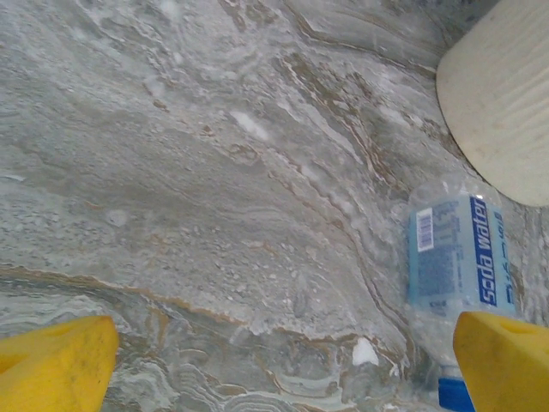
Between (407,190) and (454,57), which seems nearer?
(407,190)

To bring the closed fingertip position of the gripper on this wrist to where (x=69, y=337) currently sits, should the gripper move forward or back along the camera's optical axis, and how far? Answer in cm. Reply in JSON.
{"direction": "back", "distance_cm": 1.7}

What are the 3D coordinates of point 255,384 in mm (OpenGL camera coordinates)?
(-13, -101, -189)

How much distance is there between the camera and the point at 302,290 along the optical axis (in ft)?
0.728

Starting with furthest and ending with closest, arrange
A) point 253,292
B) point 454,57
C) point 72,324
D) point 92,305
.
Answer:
point 454,57
point 253,292
point 92,305
point 72,324

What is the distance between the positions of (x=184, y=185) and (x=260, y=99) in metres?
0.098

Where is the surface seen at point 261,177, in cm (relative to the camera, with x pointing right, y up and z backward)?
(-1.2, 2.1, -23.8)

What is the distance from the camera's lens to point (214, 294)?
0.646 ft

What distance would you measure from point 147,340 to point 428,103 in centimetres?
34.6

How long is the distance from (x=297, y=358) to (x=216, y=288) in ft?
0.215

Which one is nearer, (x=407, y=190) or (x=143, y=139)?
(x=143, y=139)

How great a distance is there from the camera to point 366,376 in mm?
220

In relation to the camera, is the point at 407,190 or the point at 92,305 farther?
the point at 407,190

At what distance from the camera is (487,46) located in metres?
0.321

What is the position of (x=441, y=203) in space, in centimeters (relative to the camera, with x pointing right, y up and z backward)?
(12.1, 0.2, -24.9)

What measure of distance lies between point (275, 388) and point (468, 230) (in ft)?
0.535

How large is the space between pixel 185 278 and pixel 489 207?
0.218m

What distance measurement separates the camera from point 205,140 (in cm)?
22.9

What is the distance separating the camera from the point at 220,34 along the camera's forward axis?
268 millimetres

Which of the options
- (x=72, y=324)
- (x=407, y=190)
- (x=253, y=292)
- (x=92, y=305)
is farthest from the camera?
(x=407, y=190)

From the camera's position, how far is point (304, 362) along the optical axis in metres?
0.206

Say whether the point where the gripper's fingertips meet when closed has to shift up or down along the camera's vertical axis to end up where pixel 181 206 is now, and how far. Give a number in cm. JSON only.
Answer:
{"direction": "up", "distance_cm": 3.5}

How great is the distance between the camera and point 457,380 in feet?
0.691

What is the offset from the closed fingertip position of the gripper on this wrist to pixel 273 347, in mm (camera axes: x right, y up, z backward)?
(-5, -49, -108)

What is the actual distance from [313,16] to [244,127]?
0.161m

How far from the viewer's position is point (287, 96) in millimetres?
276

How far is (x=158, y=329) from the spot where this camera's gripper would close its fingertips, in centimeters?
11.2
